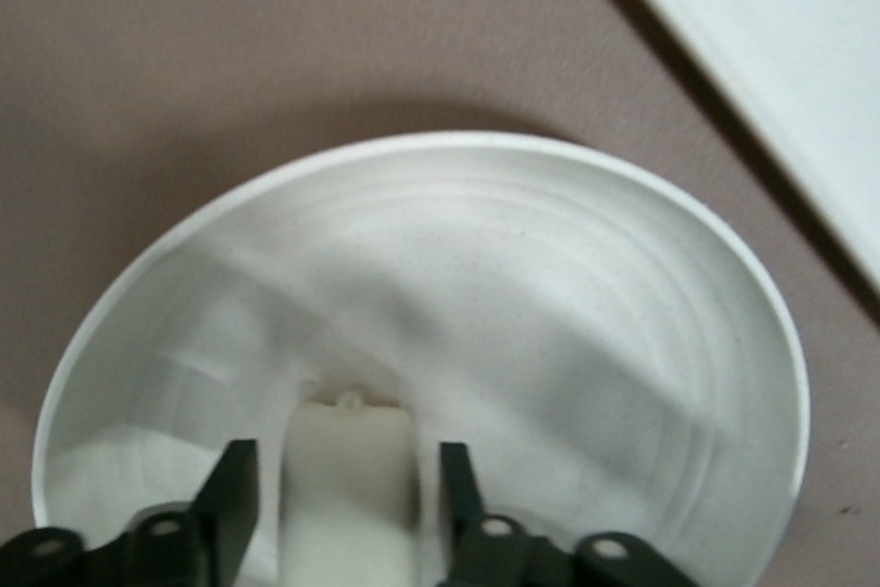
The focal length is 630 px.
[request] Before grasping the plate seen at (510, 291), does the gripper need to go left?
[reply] No
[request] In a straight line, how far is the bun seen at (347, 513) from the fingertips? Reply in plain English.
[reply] The bun seen at (347, 513) is located 1.6 cm from the end effector's fingertips.
